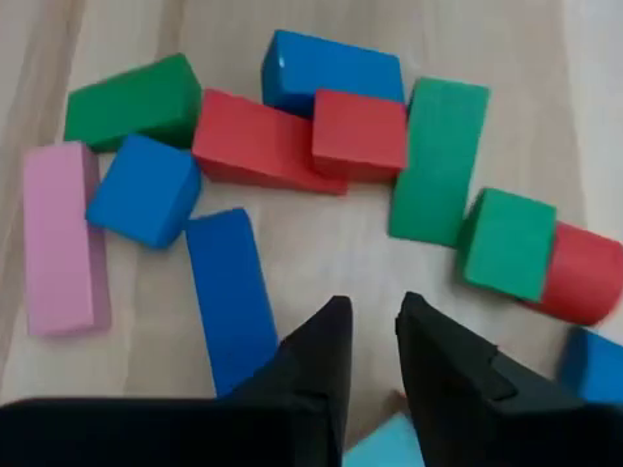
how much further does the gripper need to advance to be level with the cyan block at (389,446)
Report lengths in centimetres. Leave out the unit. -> 1.4
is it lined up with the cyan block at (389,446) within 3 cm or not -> no
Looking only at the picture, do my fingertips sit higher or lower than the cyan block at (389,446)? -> higher
